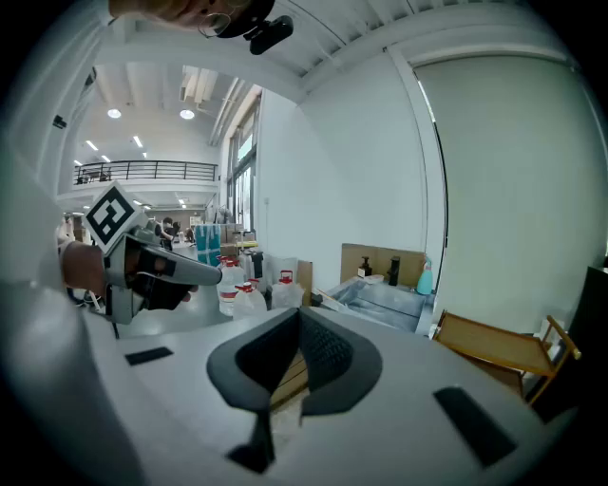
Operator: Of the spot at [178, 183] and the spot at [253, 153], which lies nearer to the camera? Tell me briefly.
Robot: The spot at [253, 153], by the look of it.
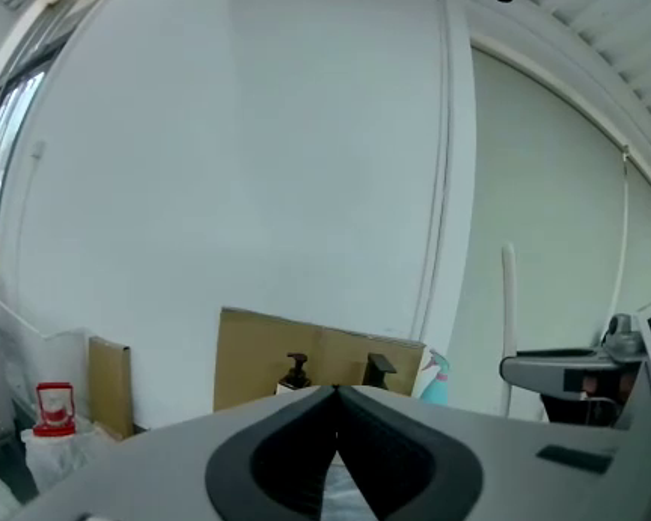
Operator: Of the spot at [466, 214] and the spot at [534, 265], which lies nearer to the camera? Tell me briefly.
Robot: The spot at [466, 214], by the look of it.
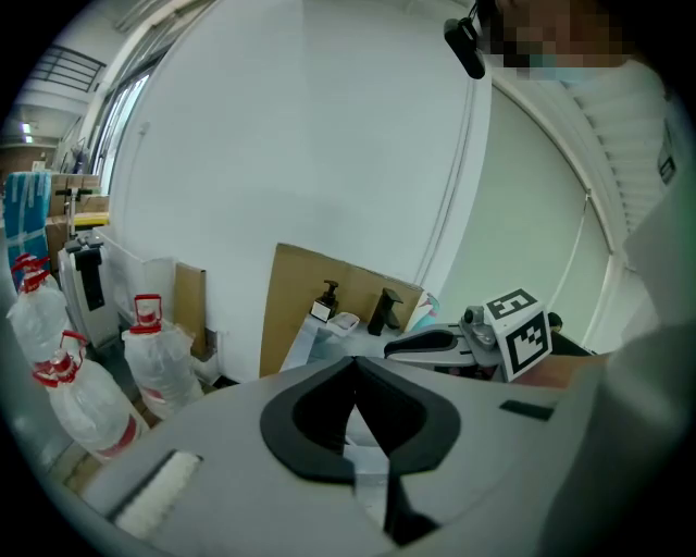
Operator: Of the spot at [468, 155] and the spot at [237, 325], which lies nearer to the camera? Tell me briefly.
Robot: The spot at [468, 155], by the look of it.
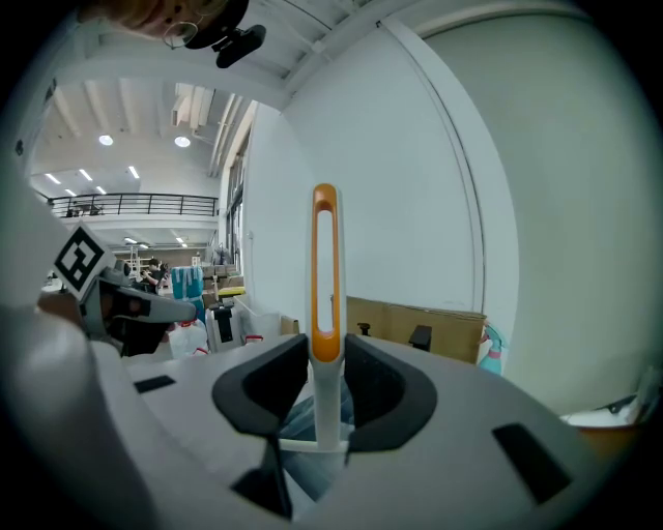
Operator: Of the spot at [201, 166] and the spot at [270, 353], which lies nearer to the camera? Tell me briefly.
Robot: The spot at [270, 353], by the look of it.
